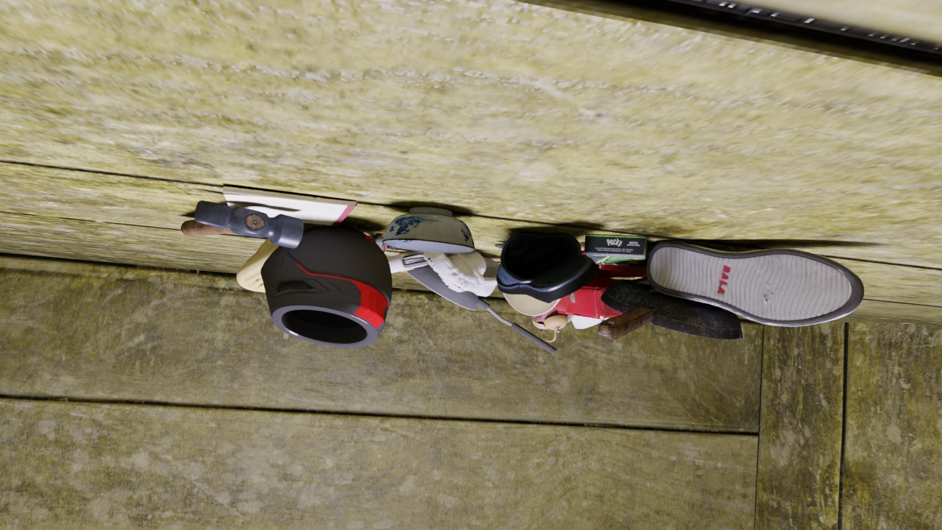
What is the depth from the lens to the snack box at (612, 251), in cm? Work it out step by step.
Edges: (584, 248), (647, 249)
Physical span across the view: about 9.1 cm
Apparent span = sqrt((647 - 584)^2 + (249 - 248)^2) = 63 px
Focal length: about 680 px
Depth = focal length * physical span / apparent span = 680 * 9.1 / 63 = 98.2 cm
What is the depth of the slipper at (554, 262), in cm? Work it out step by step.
Edges: (497, 269), (599, 269)
Physical span across the view: about 14.0 cm
Apparent span = 599 - 497 = 102 px
Depth = focal length * physical span / apparent span = 680 * 14.0 / 102 = 93.3 cm
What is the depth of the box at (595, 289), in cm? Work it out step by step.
Edges: (556, 311), (644, 266)
Physical span across the view: about 16.9 cm
Apparent span = sqrt((644 - 556)^2 + (311 - 266)^2) = 99 px
Depth = focal length * physical span / apparent span = 680 * 16.9 / 99 = 116.1 cm
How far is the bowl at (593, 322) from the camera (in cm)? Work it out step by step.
Edges: (572, 324), (639, 278)
Physical span across the view: about 16.1 cm
Apparent span = sqrt((639 - 572)^2 + (324 - 278)^2) = 81 px
Depth = focal length * physical span / apparent span = 680 * 16.1 / 81 = 135.2 cm
